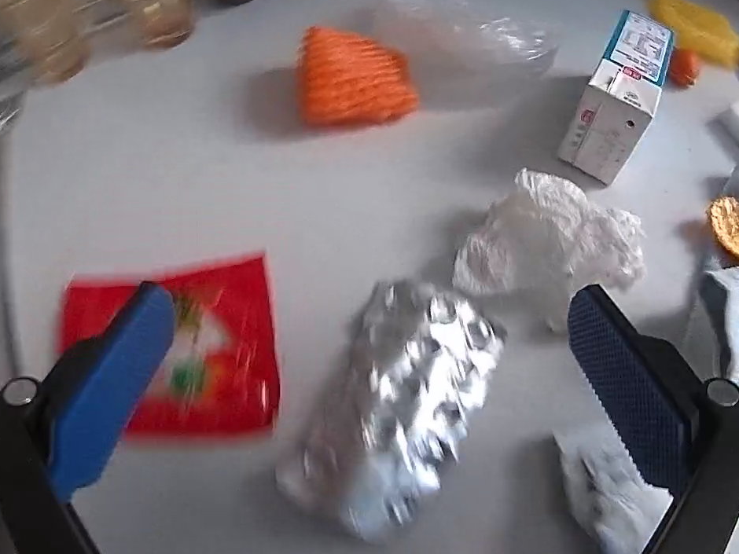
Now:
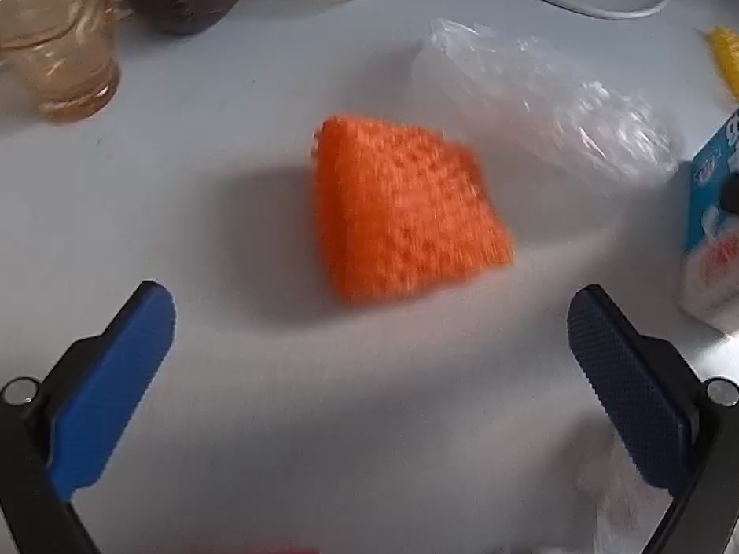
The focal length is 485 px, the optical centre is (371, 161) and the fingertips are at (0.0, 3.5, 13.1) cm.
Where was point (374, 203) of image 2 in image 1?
[326, 65]
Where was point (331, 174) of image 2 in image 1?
[306, 58]
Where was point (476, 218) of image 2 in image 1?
[395, 81]
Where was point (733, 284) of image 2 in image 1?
[599, 137]
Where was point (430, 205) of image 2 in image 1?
[364, 71]
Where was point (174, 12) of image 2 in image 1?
out of view
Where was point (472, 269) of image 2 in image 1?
[388, 108]
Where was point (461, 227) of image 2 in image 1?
[384, 84]
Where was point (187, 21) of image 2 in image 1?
out of view
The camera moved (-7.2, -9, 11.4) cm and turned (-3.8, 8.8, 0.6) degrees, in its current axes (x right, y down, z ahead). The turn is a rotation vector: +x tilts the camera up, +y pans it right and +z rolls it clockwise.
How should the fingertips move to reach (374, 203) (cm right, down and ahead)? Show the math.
In image 1: (326, 65)
Lens distortion: small
Corrected for the turn = (326, 65) rotated by (3.8, -8.8, -0.6) degrees = (247, 29)
Parallax in y = 29 - 203 = -174 px
Pixels from centre = 29 - 161 = -132 px
Depth = (focal length * move down - pixels from centre * move ahead) / parallax = (485 * (-9) - (-132) * 11.4) / (-174) = (-4365 - (-1504.8)) / (-174) = -2860.2 / (-174) = 16.4 cm
Right of the camera = (x - centre x) * depth / focal length = (374 - 371) * 16.4 / 485 = 0.1 cm
Down from the camera = (y - centre y) * depth / focal length = (203 - 161) * 16.4 / 485 = 1.4 cm
From the fingertips = (right, down, depth) - fingertips = (0.1, 1.4, 16.4) - (0.0, 3.5, 13.1) = (0.1, -2.1, 3.3) cm
Is that point where the fingertips would close? no
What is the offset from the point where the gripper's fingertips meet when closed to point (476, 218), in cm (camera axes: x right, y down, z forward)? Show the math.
In image 1: (395, 81)
Lens distortion: small
Corrected for the turn = (395, 81) rotated by (3.8, -8.8, -0.6) degrees = (319, 47)
Parallax in y = 47 - 218 = -171 px
Pixels from centre = 47 - 161 = -114 px
Depth = (focal length * move down - pixels from centre * move ahead) / parallax = (485 * (-9) - (-114) * 11.4) / (-171) = (-4365 - (-1299.6)) / (-171) = -3065.4 / (-171) = 17.9 cm
Right of the camera ≈ 4.0 cm
Down from the camera ≈ 2.2 cm
From the fingertips = (right, down, depth) - fingertips = (4.0, 2.2, 17.9) - (0.0, 3.5, 13.1) = (4.0, -1.3, 4.8) cm
Is that point where the fingertips would close? no
